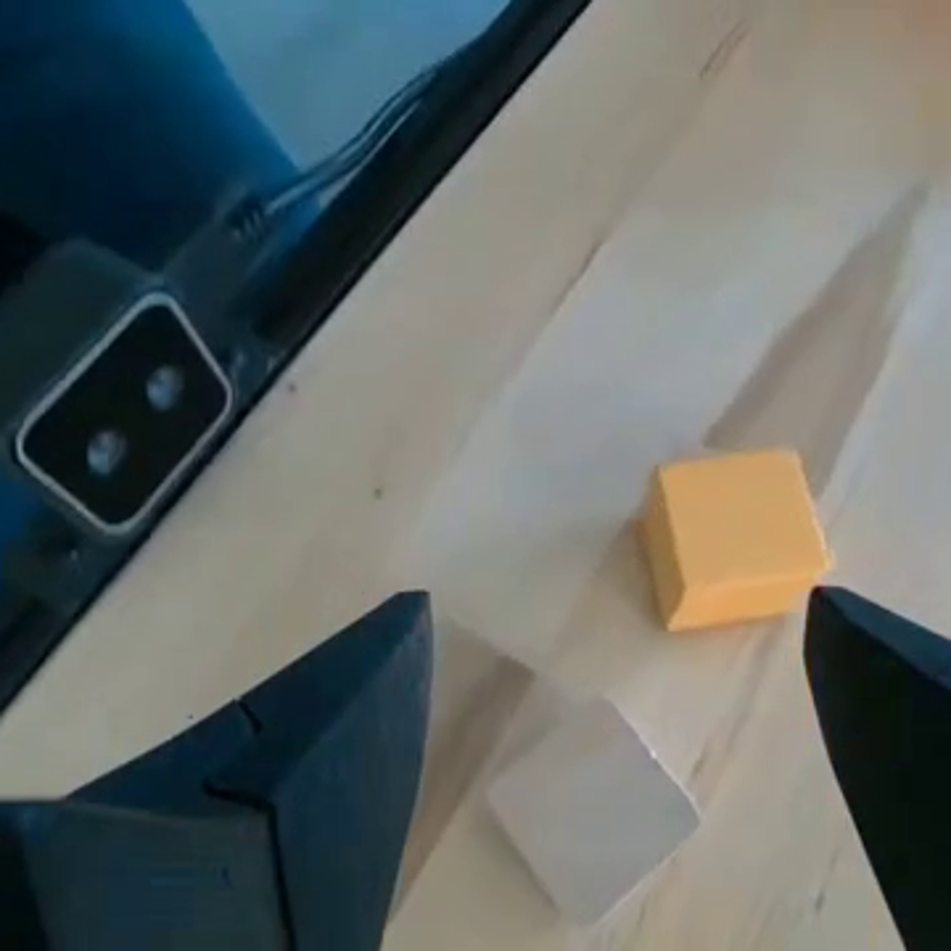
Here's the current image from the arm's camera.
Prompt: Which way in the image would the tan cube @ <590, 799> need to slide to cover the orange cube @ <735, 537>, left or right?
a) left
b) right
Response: b)

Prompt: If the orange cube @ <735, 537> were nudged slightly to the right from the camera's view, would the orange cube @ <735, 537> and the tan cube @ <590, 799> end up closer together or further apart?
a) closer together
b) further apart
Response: b)

